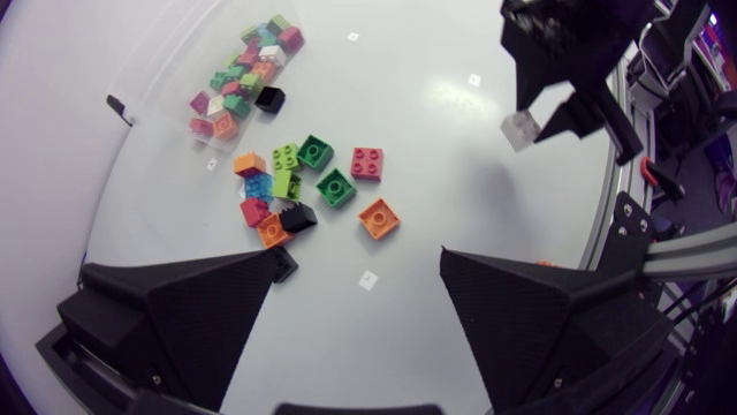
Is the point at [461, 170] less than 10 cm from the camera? no
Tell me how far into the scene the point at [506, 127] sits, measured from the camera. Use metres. 0.217 m from the camera.
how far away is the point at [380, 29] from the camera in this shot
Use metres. Around 0.354 m.
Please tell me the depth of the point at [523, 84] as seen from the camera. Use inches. 7.2 in.
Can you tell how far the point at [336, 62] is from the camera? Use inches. 13.8 in from the camera.
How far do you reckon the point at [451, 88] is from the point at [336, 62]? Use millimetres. About 169 mm.
